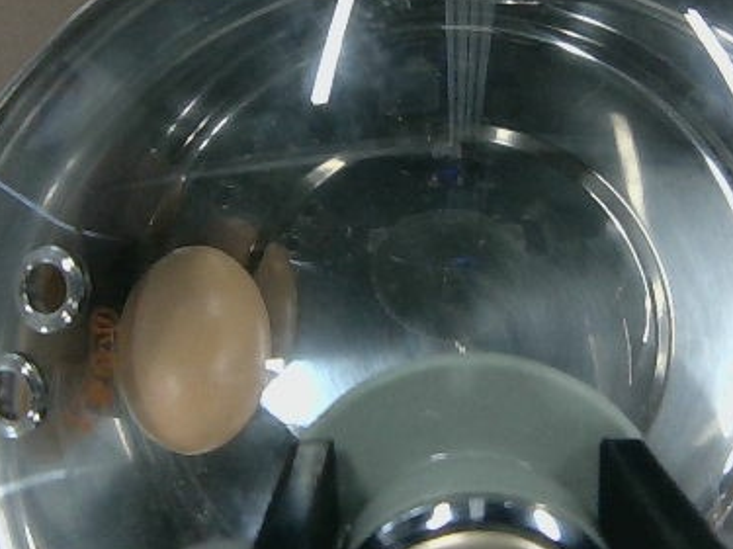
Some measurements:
- Straight-line distance, the tan egg seen at column 192, row 346 to the lid seen at column 565, row 124?
A) 12.8 centimetres B) 8.8 centimetres C) 27.2 centimetres D) 18.7 centimetres
- A)
- will need to grip the tan egg seen at column 192, row 346, how wide is it
A) 2.9 centimetres B) 4.2 centimetres
- B)
